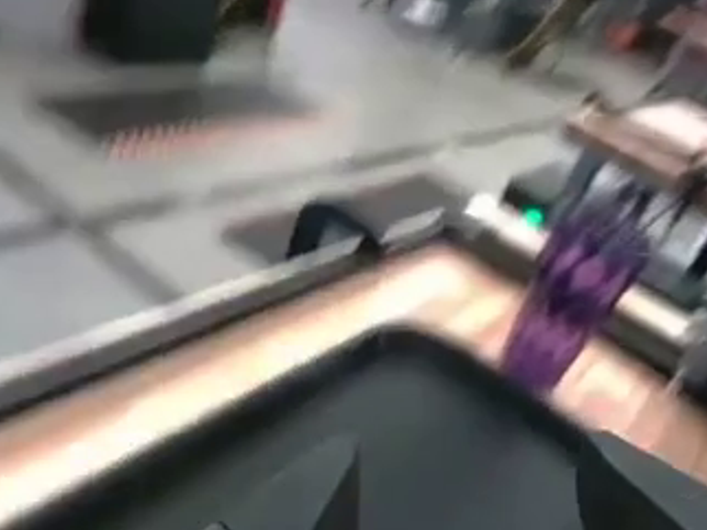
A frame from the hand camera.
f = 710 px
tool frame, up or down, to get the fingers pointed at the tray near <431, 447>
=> down
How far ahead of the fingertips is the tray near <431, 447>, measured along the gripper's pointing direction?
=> roughly 14.9 in
